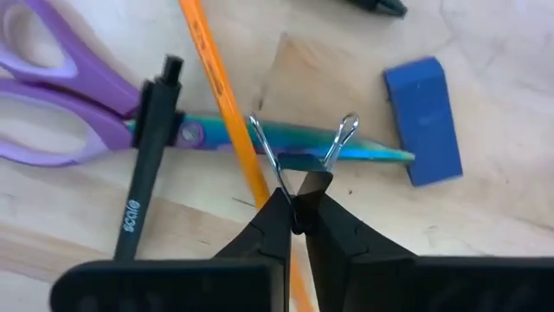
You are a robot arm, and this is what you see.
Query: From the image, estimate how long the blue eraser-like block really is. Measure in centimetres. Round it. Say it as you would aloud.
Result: five centimetres
